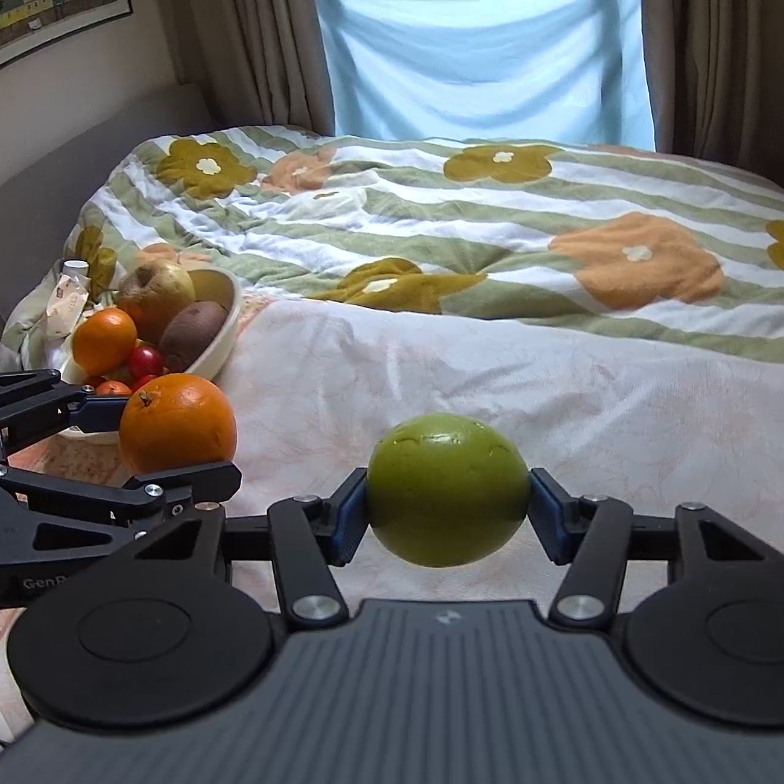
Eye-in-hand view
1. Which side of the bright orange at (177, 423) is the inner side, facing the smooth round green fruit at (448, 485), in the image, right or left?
right
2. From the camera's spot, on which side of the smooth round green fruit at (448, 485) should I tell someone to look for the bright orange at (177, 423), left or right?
left
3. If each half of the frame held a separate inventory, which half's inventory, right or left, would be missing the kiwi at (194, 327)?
right
